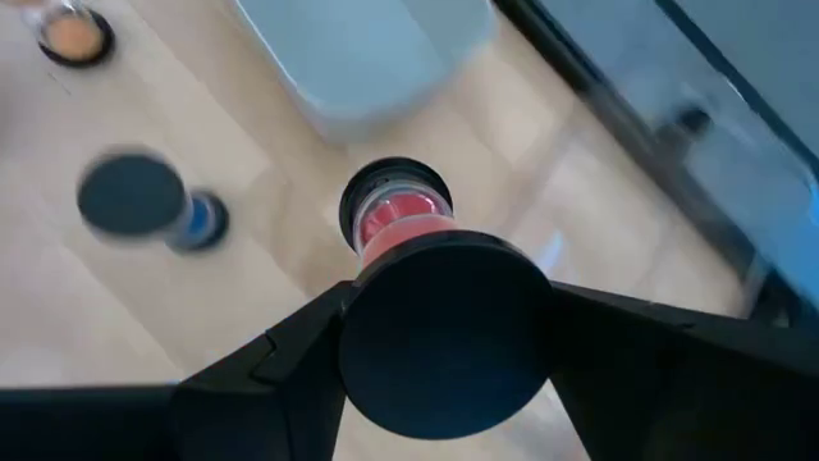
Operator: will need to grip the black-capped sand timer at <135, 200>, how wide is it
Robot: My estimate is 3.9 centimeters.
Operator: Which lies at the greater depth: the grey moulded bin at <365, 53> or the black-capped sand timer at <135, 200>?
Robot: That would be the grey moulded bin.
